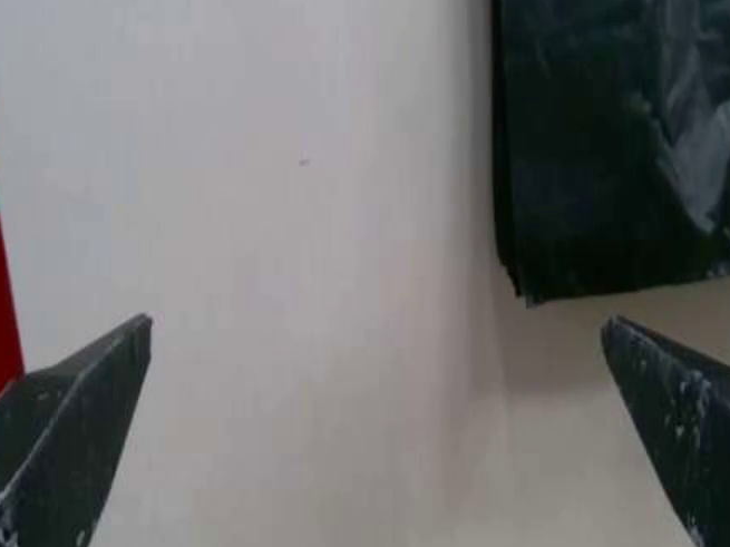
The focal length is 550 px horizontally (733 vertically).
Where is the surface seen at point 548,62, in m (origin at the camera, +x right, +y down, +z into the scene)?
(0.127, -0.109, 0.395)

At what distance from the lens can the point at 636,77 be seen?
387 millimetres

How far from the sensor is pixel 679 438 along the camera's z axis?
9.9 centimetres

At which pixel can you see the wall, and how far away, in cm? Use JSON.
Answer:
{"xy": [378, 331], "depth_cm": 47.4}

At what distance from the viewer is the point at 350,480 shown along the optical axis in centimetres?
49.2

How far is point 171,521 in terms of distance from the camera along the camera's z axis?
1.640ft

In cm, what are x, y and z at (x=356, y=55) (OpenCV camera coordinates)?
(-0.8, -13.0, 44.4)

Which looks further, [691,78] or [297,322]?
[297,322]

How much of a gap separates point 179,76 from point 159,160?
2.18 inches

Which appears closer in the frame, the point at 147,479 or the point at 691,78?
the point at 691,78

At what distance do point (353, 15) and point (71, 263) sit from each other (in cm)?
29.3

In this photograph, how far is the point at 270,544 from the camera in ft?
1.643

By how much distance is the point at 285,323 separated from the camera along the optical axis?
0.474 metres

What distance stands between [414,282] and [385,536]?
181 millimetres

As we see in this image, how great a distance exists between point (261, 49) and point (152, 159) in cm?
11.6

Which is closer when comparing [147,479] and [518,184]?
[518,184]

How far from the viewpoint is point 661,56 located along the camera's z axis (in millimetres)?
387

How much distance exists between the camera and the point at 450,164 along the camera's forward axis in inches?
17.91
